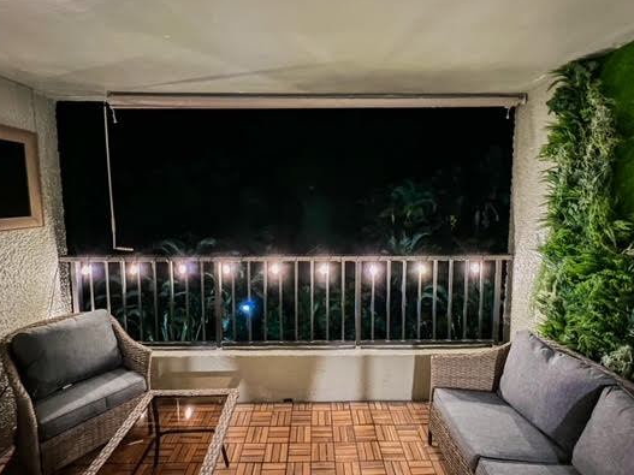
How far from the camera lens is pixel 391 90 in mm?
2878

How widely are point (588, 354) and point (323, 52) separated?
92.8 inches

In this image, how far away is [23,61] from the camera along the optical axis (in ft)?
7.33

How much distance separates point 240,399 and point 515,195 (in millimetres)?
2926

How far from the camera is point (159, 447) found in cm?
204

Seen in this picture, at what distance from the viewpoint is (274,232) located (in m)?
4.02

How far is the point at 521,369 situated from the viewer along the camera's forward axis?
2.21 metres

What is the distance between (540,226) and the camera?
8.49 feet

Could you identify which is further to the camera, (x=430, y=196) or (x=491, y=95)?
(x=430, y=196)

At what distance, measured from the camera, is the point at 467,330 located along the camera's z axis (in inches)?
161

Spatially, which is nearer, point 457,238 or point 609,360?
point 609,360

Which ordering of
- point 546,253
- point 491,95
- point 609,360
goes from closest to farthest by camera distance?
point 609,360, point 546,253, point 491,95

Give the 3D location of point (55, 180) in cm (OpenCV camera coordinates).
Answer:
(-223, -49, 314)

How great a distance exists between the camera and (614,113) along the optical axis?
2071 millimetres

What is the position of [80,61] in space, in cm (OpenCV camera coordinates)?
(-146, -109, 224)

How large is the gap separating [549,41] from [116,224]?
3.86m

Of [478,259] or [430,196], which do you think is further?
[430,196]

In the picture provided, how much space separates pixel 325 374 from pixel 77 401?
5.72ft

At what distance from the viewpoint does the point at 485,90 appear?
2918 mm

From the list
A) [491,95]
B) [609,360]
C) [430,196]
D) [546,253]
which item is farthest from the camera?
[430,196]

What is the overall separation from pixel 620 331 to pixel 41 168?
4.12m

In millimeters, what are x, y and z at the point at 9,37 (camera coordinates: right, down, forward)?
(-1601, -1039, 1882)

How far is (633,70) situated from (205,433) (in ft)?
10.1
